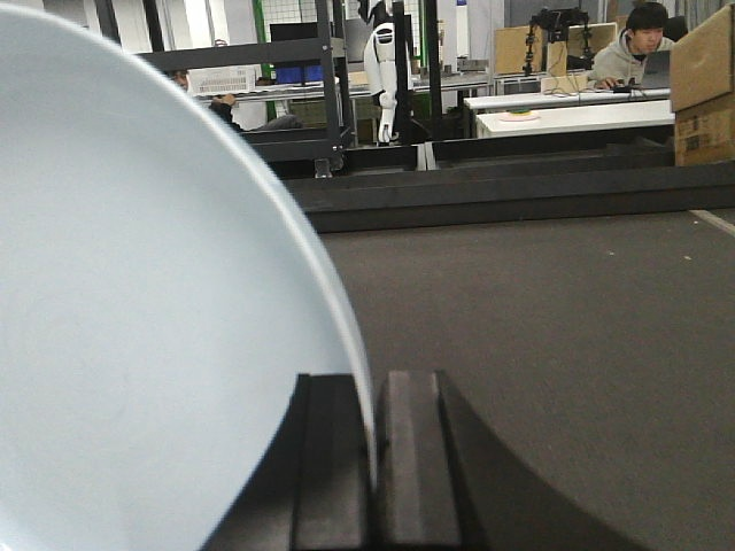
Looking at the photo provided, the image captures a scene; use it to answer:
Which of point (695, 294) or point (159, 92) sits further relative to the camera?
point (695, 294)

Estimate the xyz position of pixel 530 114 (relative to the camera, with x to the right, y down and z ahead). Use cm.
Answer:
(69.6, -60.4, 244.5)

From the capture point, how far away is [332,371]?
0.130m

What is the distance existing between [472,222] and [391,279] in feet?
0.911

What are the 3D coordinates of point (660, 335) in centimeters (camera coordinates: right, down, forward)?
(32.5, 8.9, 63.5)

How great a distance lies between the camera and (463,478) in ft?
0.249

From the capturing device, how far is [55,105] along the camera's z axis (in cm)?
13.9

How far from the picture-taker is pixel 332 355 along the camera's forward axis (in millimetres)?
133

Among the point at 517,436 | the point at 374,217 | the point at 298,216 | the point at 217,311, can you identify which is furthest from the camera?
the point at 374,217

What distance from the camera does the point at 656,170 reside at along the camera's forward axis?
1018 millimetres

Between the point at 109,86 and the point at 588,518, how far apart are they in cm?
12.3

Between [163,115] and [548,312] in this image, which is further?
[548,312]

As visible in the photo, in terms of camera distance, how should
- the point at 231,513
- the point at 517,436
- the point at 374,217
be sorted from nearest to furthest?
the point at 231,513 < the point at 517,436 < the point at 374,217

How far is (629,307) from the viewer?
706mm

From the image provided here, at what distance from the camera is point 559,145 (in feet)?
5.545

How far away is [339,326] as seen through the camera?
113 millimetres

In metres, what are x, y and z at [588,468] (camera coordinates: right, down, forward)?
(0.176, 0.170, 0.456)

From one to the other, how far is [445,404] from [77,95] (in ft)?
0.359

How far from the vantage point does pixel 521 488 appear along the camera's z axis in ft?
0.242

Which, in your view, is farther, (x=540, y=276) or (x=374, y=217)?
(x=374, y=217)

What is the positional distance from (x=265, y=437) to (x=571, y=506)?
0.284 feet

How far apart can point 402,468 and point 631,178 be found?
1062 millimetres
